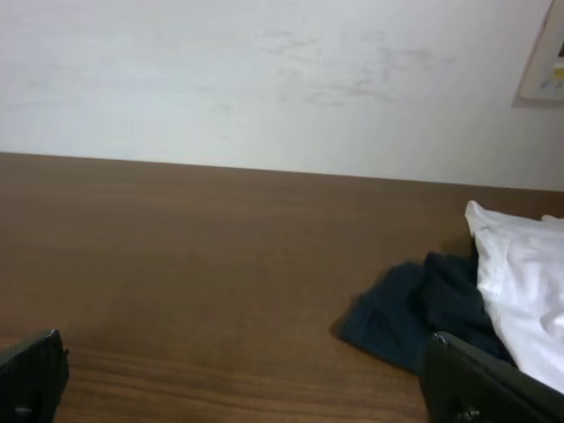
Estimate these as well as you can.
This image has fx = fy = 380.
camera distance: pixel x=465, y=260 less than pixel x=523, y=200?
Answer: Yep.
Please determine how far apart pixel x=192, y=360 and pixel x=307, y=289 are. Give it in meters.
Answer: 0.136m.
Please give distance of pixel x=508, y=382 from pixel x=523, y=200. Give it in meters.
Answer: 0.640m.
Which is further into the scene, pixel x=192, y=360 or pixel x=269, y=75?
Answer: Pixel x=269, y=75.
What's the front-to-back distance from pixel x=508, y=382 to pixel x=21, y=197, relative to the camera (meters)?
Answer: 0.414m.
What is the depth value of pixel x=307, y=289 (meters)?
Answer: 0.384m.
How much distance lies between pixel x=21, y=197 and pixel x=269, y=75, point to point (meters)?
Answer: 0.392m.
